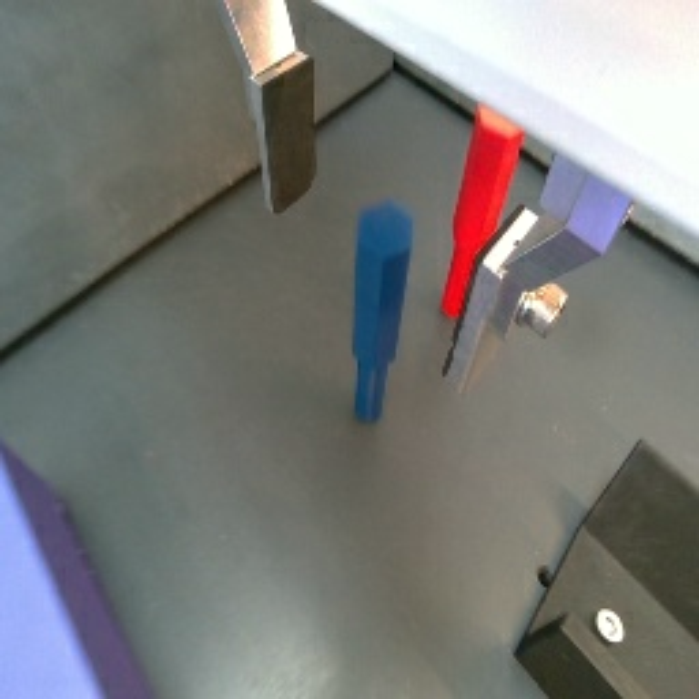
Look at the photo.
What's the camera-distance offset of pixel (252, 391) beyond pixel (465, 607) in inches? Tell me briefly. Roughly 1.9 inches farther from the camera.
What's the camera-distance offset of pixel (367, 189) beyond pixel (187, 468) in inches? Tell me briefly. Roughly 3.9 inches farther from the camera.
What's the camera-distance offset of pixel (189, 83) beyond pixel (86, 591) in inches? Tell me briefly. Roughly 4.6 inches farther from the camera.
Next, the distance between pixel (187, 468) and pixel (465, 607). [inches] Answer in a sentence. It comes to 5.7 inches.
